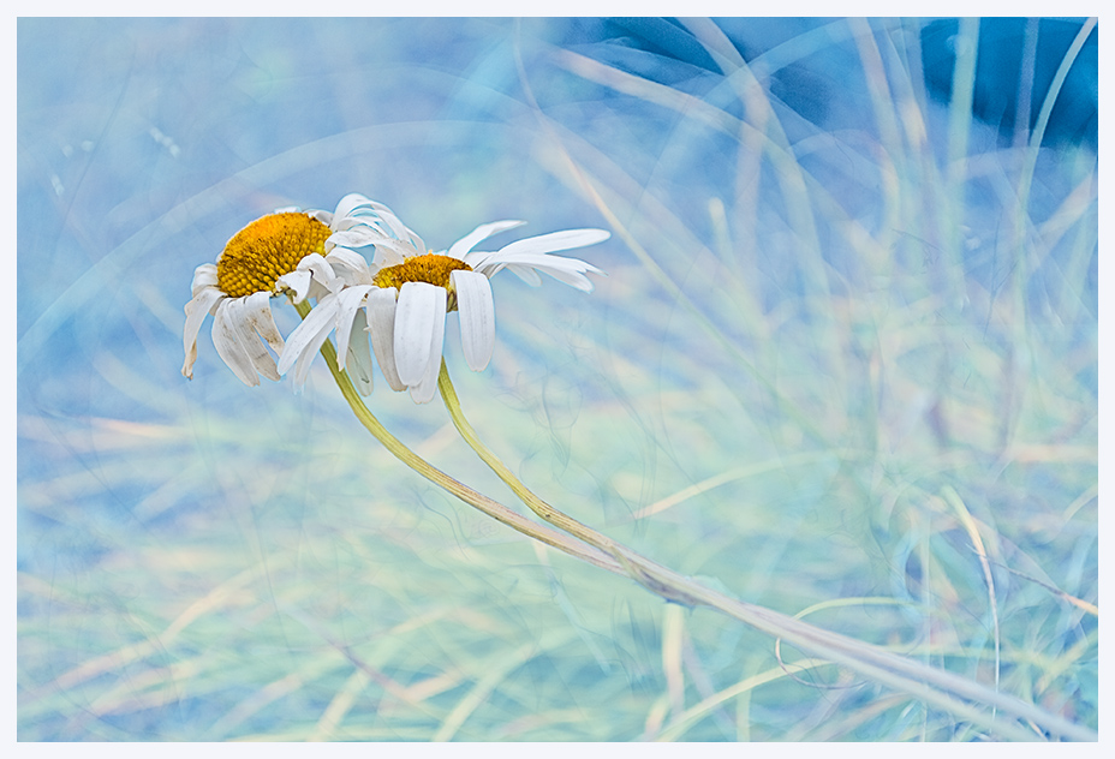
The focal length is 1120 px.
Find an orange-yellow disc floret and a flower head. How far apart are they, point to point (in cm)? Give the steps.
Orange-yellow disc floret: pixel (268, 252), depth ≈ 16.1 cm
Flower head: pixel (433, 294), depth ≈ 15.2 cm
Difference in the image plane ≈ 2.5 cm
Depth difference = 16.1 - 15.2 = 0.9 cm
Distance = √(difference in the image plane² + depth difference²) = √(2.5² + 0.9²) = 2.7 cm
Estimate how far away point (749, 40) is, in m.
0.201
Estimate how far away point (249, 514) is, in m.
0.200
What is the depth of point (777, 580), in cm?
20.1
